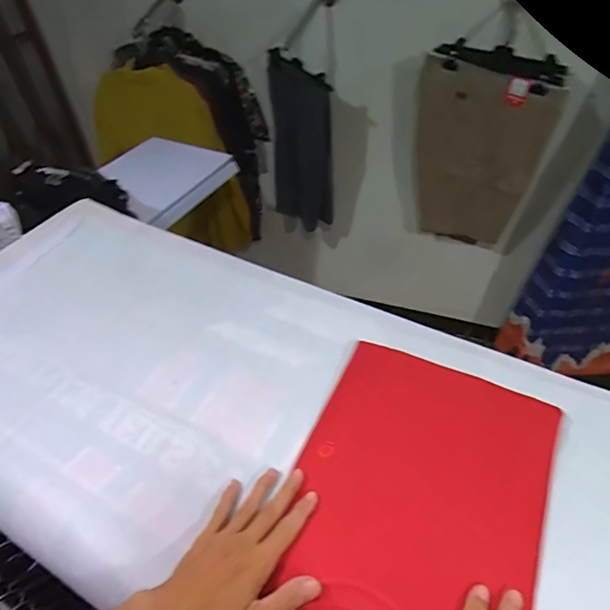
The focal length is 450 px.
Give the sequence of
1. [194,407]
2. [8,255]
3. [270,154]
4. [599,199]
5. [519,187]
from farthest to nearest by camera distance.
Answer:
[270,154]
[519,187]
[599,199]
[8,255]
[194,407]

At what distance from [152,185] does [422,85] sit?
79.8cm

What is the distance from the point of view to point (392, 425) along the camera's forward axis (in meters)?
0.532

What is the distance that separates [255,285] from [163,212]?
0.468 meters

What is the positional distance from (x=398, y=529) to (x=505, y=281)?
1413mm

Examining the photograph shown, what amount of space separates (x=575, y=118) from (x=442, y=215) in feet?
1.471

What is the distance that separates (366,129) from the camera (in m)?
1.428

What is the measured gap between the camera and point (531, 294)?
4.565 feet

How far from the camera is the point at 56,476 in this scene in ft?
1.672

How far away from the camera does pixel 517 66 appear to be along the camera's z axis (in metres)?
1.118

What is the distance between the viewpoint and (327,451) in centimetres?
51.4

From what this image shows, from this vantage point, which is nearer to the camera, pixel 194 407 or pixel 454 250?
pixel 194 407

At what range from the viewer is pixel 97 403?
22.92 inches

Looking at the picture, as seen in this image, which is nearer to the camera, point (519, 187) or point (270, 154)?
point (519, 187)

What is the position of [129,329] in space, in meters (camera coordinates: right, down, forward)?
(-0.260, 0.036, 0.663)

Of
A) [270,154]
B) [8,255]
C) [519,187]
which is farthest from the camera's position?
[270,154]

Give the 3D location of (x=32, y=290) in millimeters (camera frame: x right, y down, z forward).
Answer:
(-422, -22, 693)

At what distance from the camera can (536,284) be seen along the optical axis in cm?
136.3

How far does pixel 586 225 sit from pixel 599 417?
0.856 meters

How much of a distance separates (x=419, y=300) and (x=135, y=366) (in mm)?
1439

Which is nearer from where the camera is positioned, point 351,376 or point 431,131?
point 351,376

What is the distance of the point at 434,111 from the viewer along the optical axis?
129.0 centimetres

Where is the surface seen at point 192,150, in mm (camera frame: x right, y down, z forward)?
(-280, -383, 1112)
